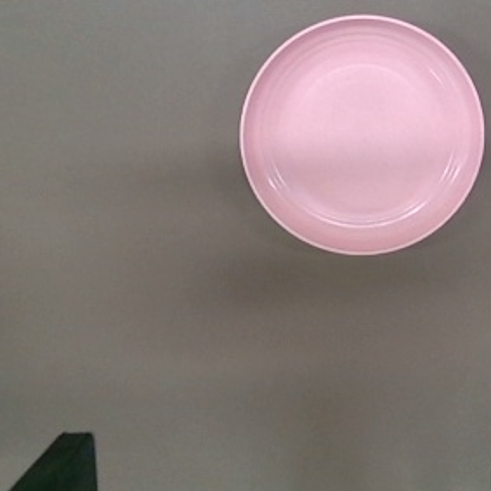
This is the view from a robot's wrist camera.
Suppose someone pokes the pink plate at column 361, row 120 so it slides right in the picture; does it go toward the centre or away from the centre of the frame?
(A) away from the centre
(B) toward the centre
(A) away from the centre

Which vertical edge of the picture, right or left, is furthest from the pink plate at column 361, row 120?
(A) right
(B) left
(B) left

